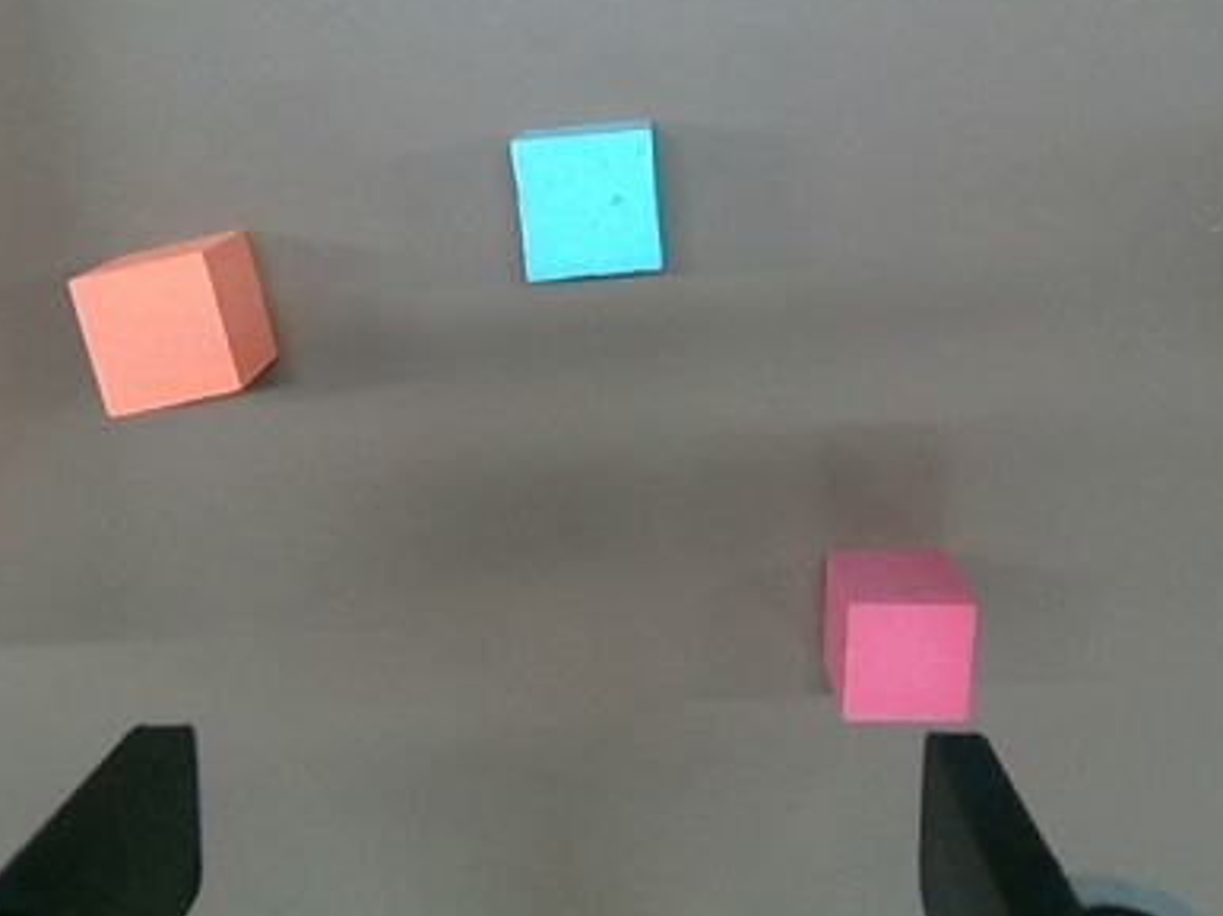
If this photo were mirrored left-to-right, would the blue block located at <587, 194> then appear to the left of the bottom block located at <898, 606>?
Answer:
no
If this photo were flipped vertically, top to bottom, would the blue block located at <587, 194> be on the left or right side of the bottom block located at <898, 606>?
Answer:
left
